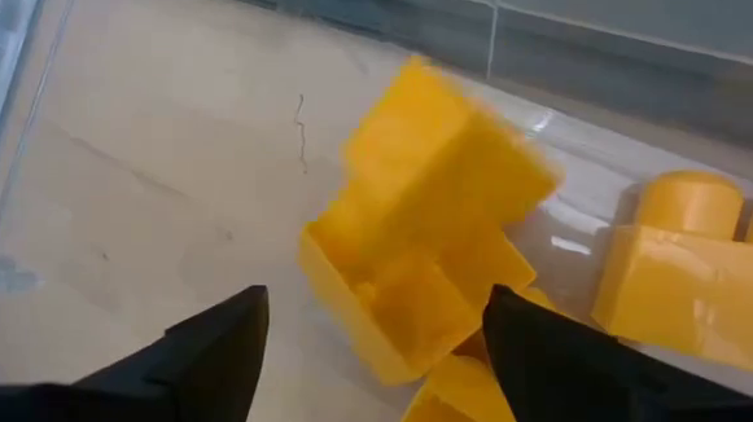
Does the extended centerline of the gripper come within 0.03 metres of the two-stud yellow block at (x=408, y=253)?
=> yes
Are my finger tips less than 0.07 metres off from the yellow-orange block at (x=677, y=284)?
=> no
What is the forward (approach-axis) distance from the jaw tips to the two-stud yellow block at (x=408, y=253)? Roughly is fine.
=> It's 0.04 metres.
